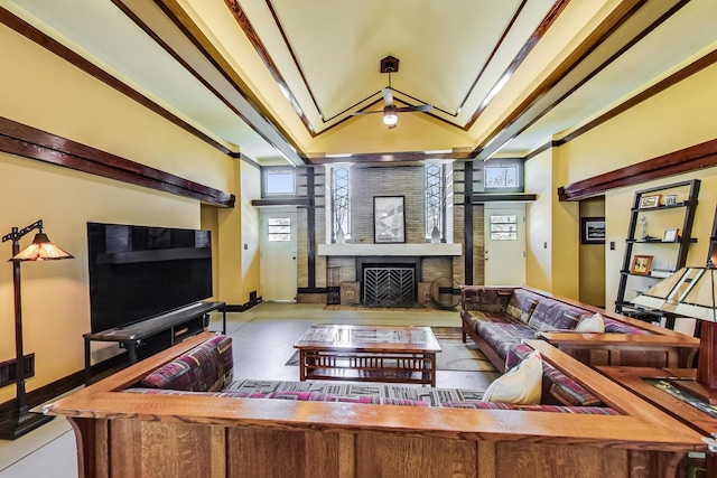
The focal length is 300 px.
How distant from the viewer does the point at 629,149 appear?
3695 millimetres

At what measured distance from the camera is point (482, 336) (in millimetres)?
3133

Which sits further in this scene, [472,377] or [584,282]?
[584,282]

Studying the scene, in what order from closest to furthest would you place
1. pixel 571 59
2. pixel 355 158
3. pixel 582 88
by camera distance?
pixel 571 59 < pixel 582 88 < pixel 355 158

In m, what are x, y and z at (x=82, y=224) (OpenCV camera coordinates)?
(-2.51, -0.13, 2.74)

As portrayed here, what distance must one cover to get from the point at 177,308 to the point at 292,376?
5.56 ft

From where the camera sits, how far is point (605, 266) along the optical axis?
181 inches

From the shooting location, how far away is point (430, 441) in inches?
38.5

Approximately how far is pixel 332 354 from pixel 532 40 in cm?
379

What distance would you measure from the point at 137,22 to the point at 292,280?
4807 mm

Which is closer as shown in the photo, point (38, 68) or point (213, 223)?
point (38, 68)

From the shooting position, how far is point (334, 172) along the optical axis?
6.39 meters

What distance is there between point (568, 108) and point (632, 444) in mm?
4412

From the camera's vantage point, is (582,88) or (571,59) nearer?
(571,59)

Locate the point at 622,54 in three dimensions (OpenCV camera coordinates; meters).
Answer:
(2.50, -1.75, 2.85)

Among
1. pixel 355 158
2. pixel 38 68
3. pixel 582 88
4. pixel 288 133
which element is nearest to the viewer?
pixel 38 68

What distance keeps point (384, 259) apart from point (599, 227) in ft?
12.2

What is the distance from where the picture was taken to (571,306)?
2873 mm

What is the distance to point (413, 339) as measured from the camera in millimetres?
2797

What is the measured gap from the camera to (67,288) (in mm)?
2607

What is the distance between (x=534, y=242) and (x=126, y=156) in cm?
632

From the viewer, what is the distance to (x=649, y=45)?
2744 millimetres

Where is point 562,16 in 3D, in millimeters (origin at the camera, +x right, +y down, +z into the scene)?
(1896, -2067, 2789)
